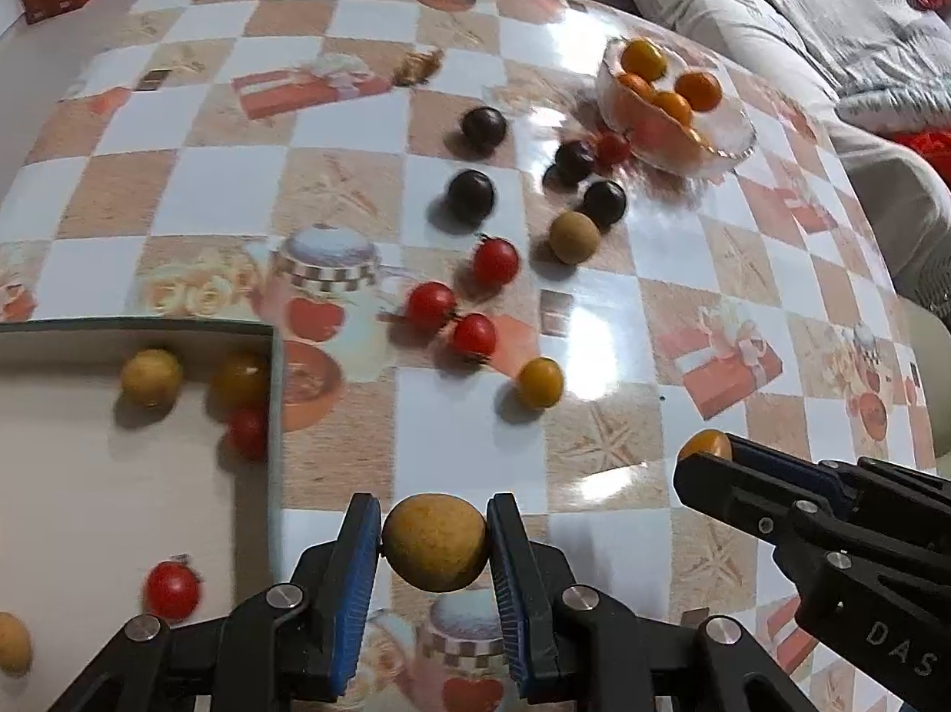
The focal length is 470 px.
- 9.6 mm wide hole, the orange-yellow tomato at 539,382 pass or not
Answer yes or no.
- no
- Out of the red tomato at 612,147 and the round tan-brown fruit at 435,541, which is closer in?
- Should be the round tan-brown fruit.
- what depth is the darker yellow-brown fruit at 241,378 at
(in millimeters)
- Around 171 mm.
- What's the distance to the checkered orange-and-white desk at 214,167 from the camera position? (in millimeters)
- Looks like 222 mm.
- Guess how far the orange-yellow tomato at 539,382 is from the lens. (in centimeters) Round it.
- The camera is 20 cm from the orange-yellow tomato at 539,382.
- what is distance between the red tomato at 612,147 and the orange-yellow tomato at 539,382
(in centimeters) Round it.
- I get 17 cm.
